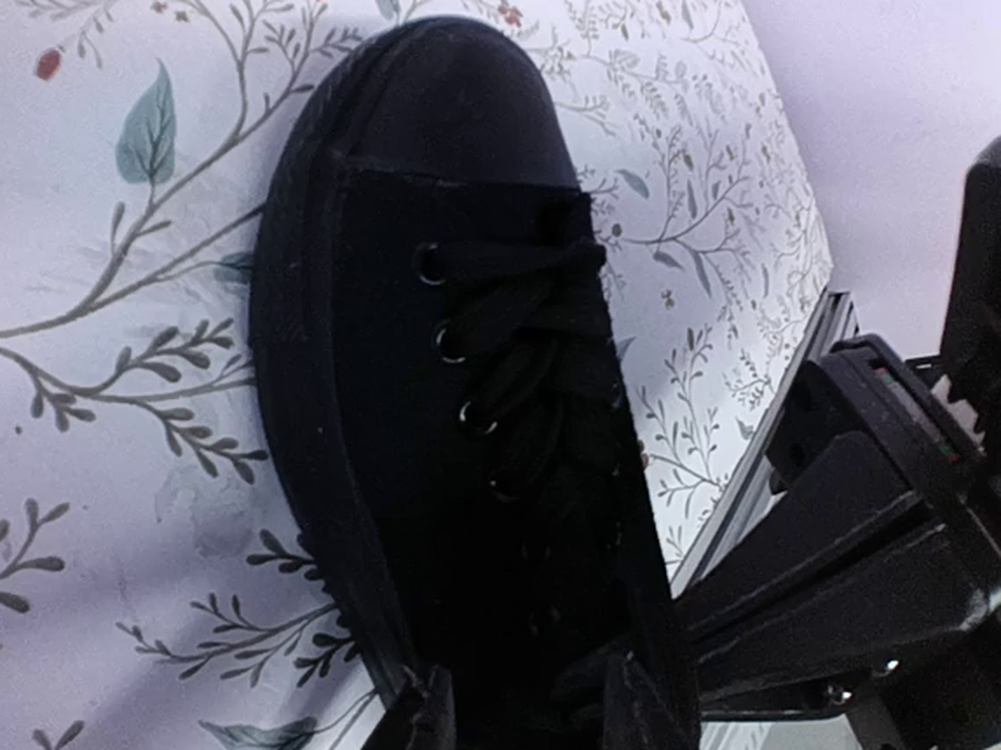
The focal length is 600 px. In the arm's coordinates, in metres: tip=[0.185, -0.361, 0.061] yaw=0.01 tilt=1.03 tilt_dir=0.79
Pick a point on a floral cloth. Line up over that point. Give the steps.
Floral cloth: pixel (168, 663)
Where the gripper would land: (384, 643)
Gap right in the image ~ -0.046 m
Gap up in the image ~ -0.004 m
Image right, in the arm's axes = (cos(yaw), sin(yaw)) = (cos(0.01), sin(0.01)) = (1.000, 0.010)
Image up, in the arm's axes = (-sin(yaw), cos(yaw)) = (-0.010, 1.000)
Move = gap right * image right + gap up * image up = -0.046 * (1.000, 0.010) + (-0.004) * (-0.010, 1.000) = (-0.046, -0.004) m
Target = tip + move = (0.185, -0.361) + (-0.046, -0.004) = (0.139, -0.365) m
Distance to move = sqrt((-0.046)**2 + (-0.004)**2) = 0.046 m
Already lined up (within 0.02 m)? 0.046 >= 0.02, so no
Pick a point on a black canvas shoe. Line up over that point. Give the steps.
Black canvas shoe: pixel (447, 414)
Where the gripper would land: (384, 643)
Gap right in the image ~ 0.000 m
Gap up in the image ~ 0.050 m
Image right, in the arm's axes = (cos(yaw), sin(yaw)) = (cos(0.01), sin(0.01)) = (1.000, 0.010)
Image up, in the arm's axes = (-sin(yaw), cos(yaw)) = (-0.010, 1.000)
Move = gap right * image right + gap up * image up = 0.000 * (1.000, 0.010) + 0.050 * (-0.010, 1.000) = (-0.001, 0.050) m
Target = tip + move = (0.185, -0.361) + (-0.001, 0.050) = (0.184, -0.311) m
Distance to move = sqrt((-0.001)**2 + 0.050**2) = 0.050 m
Already lined up (within 0.02 m)? 0.050 >= 0.02, so no
